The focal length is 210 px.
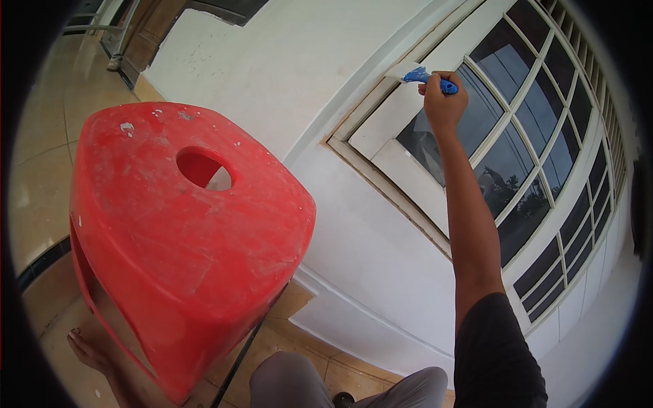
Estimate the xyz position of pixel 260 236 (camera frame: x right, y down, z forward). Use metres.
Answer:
(-0.051, 0.022, 0.153)

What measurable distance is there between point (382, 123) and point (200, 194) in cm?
42.1

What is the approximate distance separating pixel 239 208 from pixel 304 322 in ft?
2.381

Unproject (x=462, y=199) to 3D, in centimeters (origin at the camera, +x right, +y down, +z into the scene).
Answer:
(20.7, -1.3, 27.4)

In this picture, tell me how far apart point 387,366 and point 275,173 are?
1.087 m

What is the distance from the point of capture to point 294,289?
2.210 feet

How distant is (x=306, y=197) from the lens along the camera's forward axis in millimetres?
252

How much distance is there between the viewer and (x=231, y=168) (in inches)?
7.91

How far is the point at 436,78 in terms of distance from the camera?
26.1 centimetres

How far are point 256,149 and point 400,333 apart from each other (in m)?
0.832

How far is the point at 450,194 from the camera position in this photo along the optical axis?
302 millimetres

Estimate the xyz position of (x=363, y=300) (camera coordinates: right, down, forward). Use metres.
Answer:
(0.122, 0.319, 0.664)

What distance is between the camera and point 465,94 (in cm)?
24.8

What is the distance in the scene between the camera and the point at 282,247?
0.521 feet

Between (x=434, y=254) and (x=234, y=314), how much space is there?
0.622 m

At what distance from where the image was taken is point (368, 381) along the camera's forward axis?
0.794 meters

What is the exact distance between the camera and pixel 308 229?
0.681 ft

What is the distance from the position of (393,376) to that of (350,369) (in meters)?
0.356
